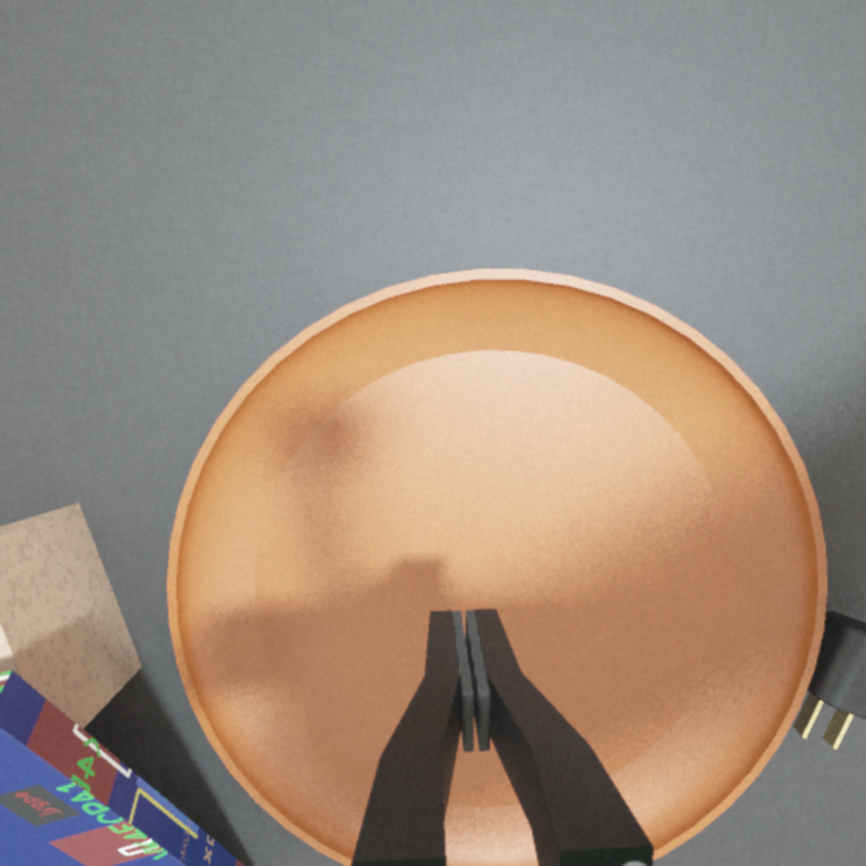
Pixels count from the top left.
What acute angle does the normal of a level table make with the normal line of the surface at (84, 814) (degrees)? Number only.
28
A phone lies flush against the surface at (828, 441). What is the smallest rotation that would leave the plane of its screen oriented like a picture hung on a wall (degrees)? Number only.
90
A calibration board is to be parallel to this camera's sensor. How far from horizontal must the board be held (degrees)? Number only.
8
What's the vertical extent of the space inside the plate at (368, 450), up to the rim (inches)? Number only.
0.6
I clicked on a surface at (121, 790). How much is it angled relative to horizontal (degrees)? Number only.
90
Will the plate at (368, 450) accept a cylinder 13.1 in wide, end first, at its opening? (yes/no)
No.
